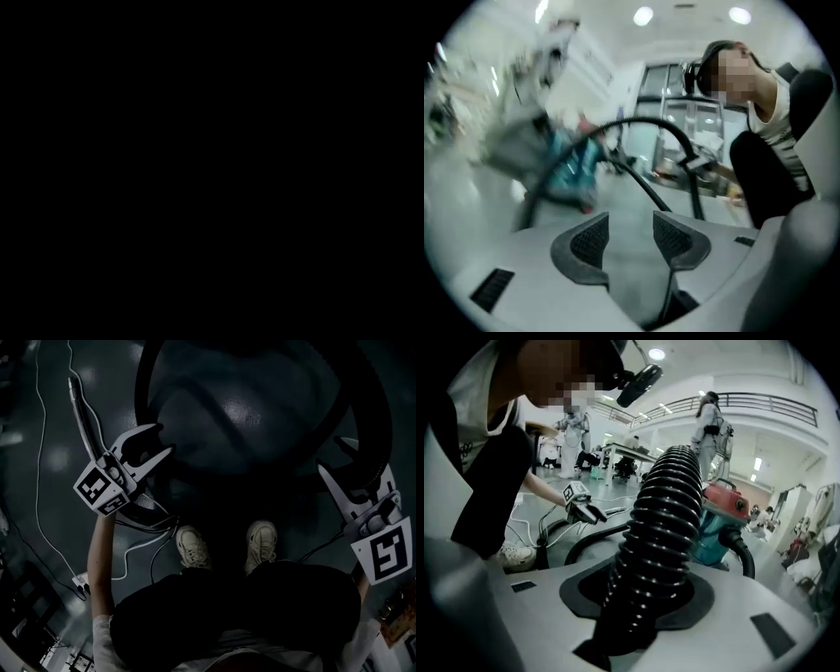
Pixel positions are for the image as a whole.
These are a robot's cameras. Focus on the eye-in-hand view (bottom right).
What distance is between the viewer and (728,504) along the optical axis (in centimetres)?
30.7

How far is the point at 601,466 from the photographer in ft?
5.53

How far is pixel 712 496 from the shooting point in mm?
363

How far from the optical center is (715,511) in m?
0.33

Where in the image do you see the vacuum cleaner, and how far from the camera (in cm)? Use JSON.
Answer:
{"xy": [723, 519], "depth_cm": 32.0}

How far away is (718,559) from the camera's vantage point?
1.171 ft

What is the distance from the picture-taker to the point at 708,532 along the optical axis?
1.197 feet

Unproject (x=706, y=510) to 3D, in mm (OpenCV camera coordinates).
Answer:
(314, 19, 362)

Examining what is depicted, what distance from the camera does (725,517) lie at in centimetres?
30.5

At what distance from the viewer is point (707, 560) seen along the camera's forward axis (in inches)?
14.44

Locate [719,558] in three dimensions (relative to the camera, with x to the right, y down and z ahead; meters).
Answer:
(0.427, 0.259, 0.355)
